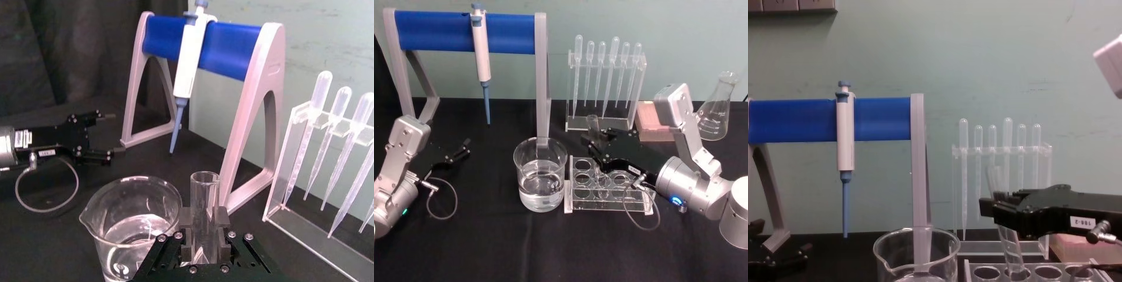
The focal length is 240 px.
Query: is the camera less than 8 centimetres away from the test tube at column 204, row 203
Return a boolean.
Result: false
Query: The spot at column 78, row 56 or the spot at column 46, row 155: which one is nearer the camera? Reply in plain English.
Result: The spot at column 46, row 155 sits closer.
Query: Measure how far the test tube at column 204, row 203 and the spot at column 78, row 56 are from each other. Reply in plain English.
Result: ~74.8 centimetres
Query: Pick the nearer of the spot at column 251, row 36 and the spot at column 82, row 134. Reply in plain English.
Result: Looks like the spot at column 251, row 36.
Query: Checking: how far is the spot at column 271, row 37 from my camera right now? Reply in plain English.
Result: 28.0 centimetres from the camera.
